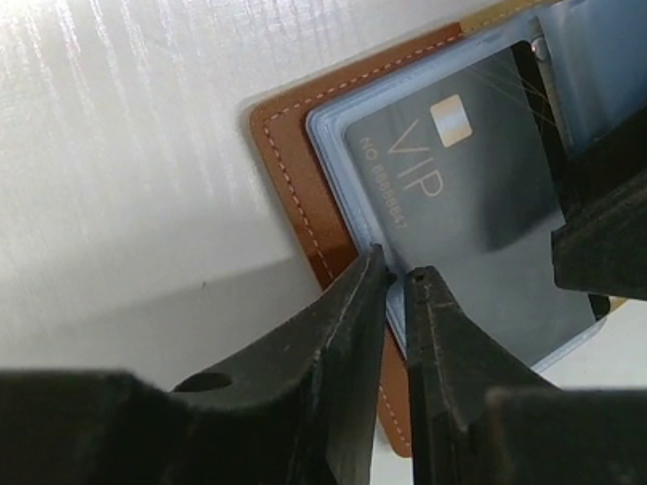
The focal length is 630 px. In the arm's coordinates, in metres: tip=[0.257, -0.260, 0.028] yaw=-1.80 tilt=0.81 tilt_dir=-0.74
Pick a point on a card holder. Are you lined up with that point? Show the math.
Card holder: at (295, 173)
Going straight down, the gripper lands at: (384, 277)
Offset right in the image ≈ -0.019 m
Offset up in the image ≈ 0.025 m
Image right, in the arm's axes = (cos(yaw), sin(yaw)) = (cos(-1.80), sin(-1.80)) = (-0.227, -0.974)
Image up, in the arm's axes = (-sin(yaw), cos(yaw)) = (0.974, -0.227)
Move = offset right * image right + offset up * image up = -0.019 * (-0.227, -0.974) + 0.025 * (0.974, -0.227) = (0.029, 0.013) m
New position = tip + move = (0.257, -0.260) + (0.029, 0.013) = (0.286, -0.247) m
Length of the move = sqrt(0.029^2 + 0.013^2) = 0.032 m
Lined up (within 0.02 m)? 0.032 >= 0.02, so no
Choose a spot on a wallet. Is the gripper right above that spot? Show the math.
Wallet: at (574, 5)
Going straight down, the gripper lands at: (384, 277)
Offset right in the image ≈ 0.051 m
Offset up in the image ≈ 0.064 m
Image right, in the arm's axes = (cos(yaw), sin(yaw)) = (cos(-1.80), sin(-1.80)) = (-0.227, -0.974)
Image up, in the arm's axes = (-sin(yaw), cos(yaw)) = (0.974, -0.227)
Move = offset right * image right + offset up * image up = 0.051 * (-0.227, -0.974) + 0.064 * (0.974, -0.227) = (0.051, -0.064) m
New position = tip + move = (0.257, -0.260) + (0.051, -0.064) = (0.308, -0.324) m
Length of the move = sqrt(0.051^2 + (-0.064)^2) = 0.082 m
Lined up (within 0.02 m)? 0.082 >= 0.02, so no
